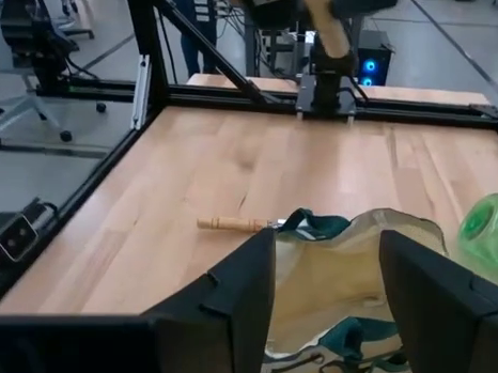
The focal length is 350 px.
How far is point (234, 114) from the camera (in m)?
0.721
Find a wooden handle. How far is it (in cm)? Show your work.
Position in the image: (217, 223)
Opposite edges: (197, 222), (265, 226)
Span in the image = √((265 - 197)² + (226 - 222)²) = 68 px
True span ≈ 9.1 cm
Distance = focal length · true span / span in the image = 350 · 9.1 / 68 = 46.8 cm
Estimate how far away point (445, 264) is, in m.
0.079
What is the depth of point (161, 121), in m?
0.690
